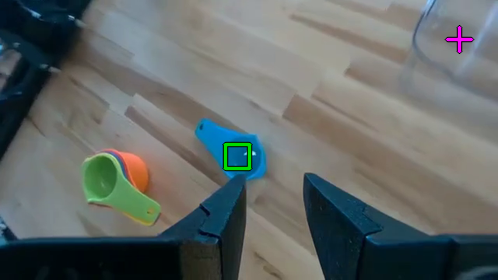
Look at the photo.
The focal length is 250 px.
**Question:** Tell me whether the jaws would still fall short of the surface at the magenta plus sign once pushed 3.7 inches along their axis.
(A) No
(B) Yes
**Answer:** (B) Yes

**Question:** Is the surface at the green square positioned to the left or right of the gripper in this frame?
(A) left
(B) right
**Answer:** (A) left

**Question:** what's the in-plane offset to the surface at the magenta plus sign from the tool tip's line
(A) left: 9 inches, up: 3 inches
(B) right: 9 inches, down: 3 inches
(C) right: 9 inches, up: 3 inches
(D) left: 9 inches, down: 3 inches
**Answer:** (C) right: 9 inches, up: 3 inches

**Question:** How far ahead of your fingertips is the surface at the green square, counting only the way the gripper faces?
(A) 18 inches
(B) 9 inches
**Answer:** (B) 9 inches

